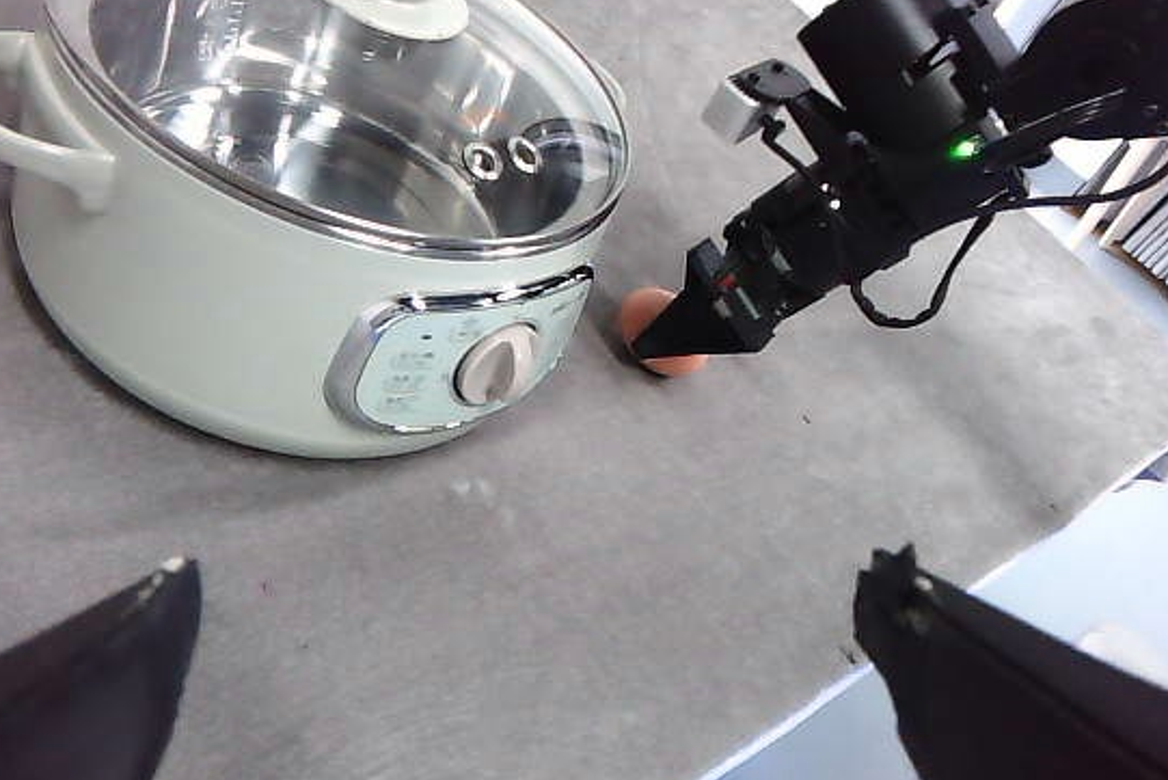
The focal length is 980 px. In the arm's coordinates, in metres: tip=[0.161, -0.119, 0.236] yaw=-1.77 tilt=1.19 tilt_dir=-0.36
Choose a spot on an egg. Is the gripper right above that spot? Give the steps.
Egg: at (648, 312)
Where the gripper would land: below the image
Offset right in the image ≈ 0.149 m
Offset up in the image ≈ 0.348 m
Image right, in the arm's axes = (cos(yaw), sin(yaw)) = (cos(-1.77), sin(-1.77)) = (-0.198, -0.980)
Image up, in the arm's axes = (-sin(yaw), cos(yaw)) = (0.980, -0.198)
Move = offset right · image right + offset up · image up = 0.149 · (-0.198, -0.980) + 0.348 · (0.980, -0.198) = (0.312, -0.215) m
Goal = tip + move = (0.161, -0.119) + (0.312, -0.215) = (0.473, -0.334) m
Length of the move = √(0.312² + (-0.215)²) = 0.379 m
Lined up (within 0.02 m)? 0.379 ≥ 0.02, so no
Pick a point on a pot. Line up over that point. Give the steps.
Pot: at (219, 303)
Where the gripper would land: below the image
Offset right in the image ≈ -0.063 m
Offset up in the image ≈ 0.193 m
Image right, in the arm's axes = (cos(yaw), sin(yaw)) = (cos(-1.77), sin(-1.77)) = (-0.198, -0.980)
Image up, in the arm's axes = (-sin(yaw), cos(yaw)) = (0.980, -0.198)
Move = offset right · image right + offset up · image up = -0.063 · (-0.198, -0.980) + 0.193 · (0.980, -0.198) = (0.202, 0.024) m
Goal = tip + move = (0.161, -0.119) + (0.202, 0.024) = (0.363, -0.095) m
Length of the move = √(0.202² + 0.024²) = 0.203 m
Lined up already (within 0.02 m)? 0.203 ≥ 0.02, so no
